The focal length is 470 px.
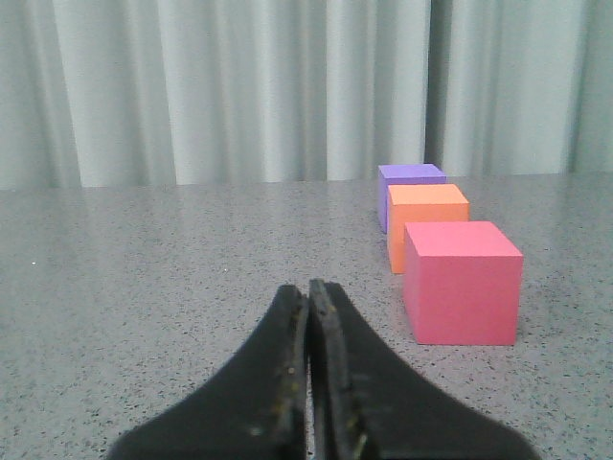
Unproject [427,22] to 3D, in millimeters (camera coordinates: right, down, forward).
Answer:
(165, -256, 650)

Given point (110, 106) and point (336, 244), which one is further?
point (110, 106)

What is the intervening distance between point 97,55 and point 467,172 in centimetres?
56.6

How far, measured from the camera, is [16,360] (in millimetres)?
297

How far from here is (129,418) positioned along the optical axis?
24.4cm

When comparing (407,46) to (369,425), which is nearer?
(369,425)

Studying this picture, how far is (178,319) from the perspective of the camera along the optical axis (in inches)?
13.25

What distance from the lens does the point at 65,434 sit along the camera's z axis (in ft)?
0.770

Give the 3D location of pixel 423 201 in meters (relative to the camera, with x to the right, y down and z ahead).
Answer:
(0.095, -0.006, 0.381)

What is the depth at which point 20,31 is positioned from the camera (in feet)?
2.199

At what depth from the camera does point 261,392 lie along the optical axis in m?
0.070

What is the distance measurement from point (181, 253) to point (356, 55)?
1.277 feet

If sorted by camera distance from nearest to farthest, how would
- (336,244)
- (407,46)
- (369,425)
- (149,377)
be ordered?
1. (369,425)
2. (149,377)
3. (336,244)
4. (407,46)

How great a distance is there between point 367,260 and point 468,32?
402mm

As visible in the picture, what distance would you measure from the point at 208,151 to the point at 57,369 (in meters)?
0.465

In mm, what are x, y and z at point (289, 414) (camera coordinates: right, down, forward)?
(-2, 28, 64)

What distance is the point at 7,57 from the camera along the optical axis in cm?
67.1

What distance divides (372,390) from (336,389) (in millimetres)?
10

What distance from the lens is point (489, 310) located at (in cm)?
28.7

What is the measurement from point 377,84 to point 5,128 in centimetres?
55.1

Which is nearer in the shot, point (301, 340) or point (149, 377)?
point (301, 340)

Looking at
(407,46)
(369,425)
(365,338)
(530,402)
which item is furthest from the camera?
(407,46)

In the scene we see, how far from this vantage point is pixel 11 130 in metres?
0.699
